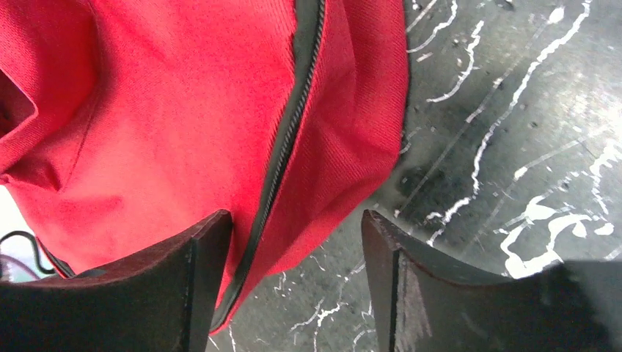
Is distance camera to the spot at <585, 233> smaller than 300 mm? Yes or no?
Yes
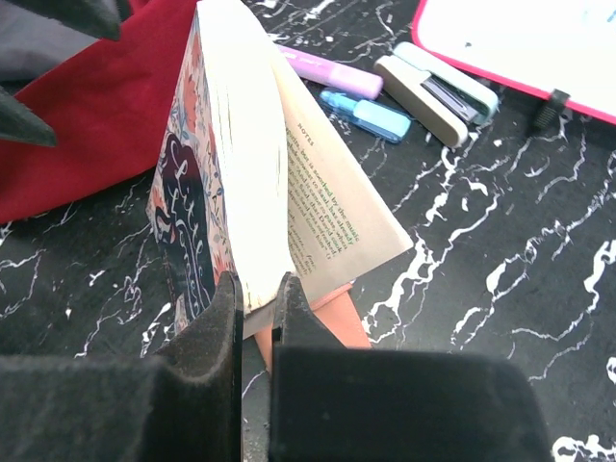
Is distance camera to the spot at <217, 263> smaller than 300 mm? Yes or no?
Yes
